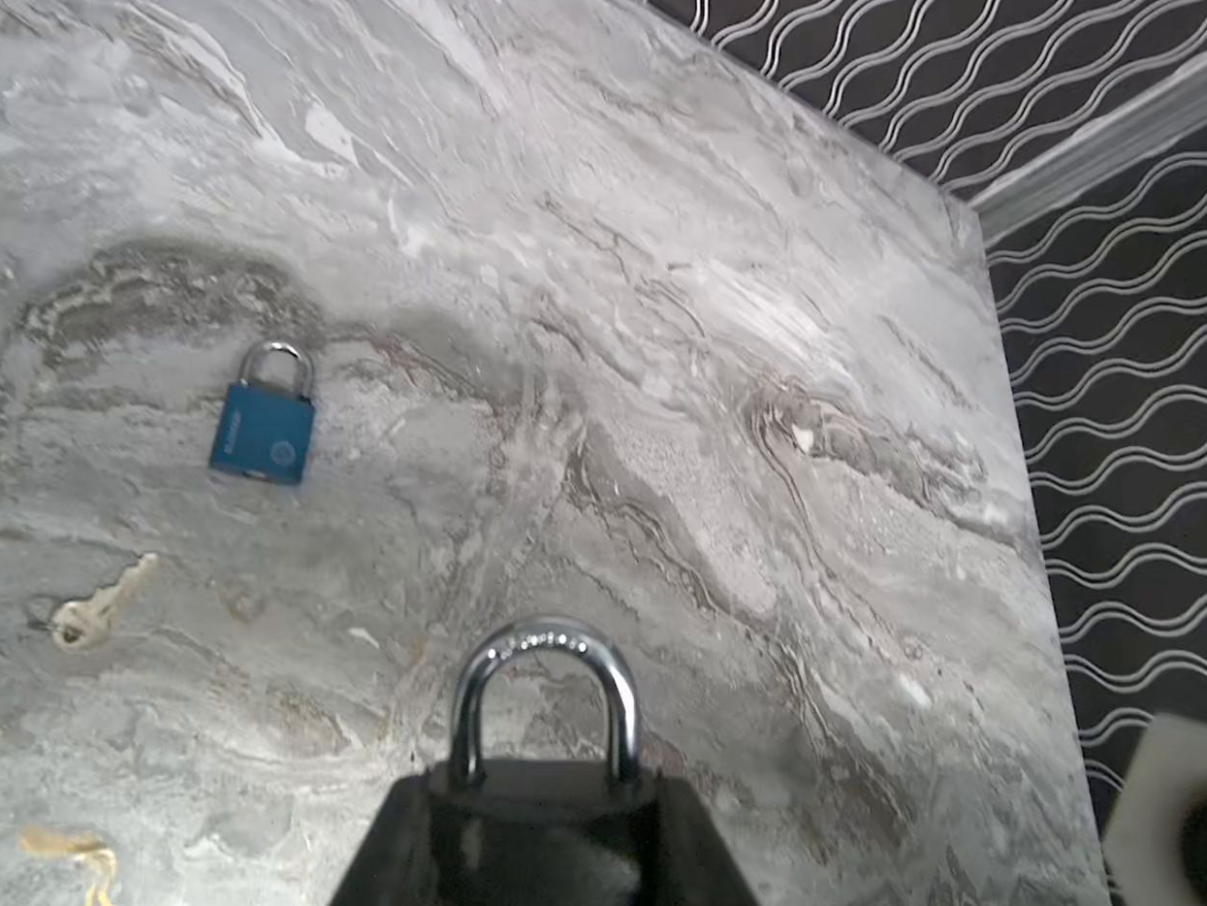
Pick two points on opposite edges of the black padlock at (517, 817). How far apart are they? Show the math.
Actual size ≈ 2.8 cm
Edges: (431, 817), (654, 817)
Apparent size = 654 − 431 = 223 px
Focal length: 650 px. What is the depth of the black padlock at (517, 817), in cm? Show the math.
Distance from the camera = focal length × actual size / apparent size = 650 × 2.8 / 223 = 8.2 cm
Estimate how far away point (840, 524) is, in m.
0.461
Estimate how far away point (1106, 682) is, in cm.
56.1
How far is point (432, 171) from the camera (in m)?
0.375
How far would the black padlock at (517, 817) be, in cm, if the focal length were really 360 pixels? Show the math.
Distance from the camera = focal length × actual size / apparent size = 360 × 2.8 / 223 = 4.5 cm
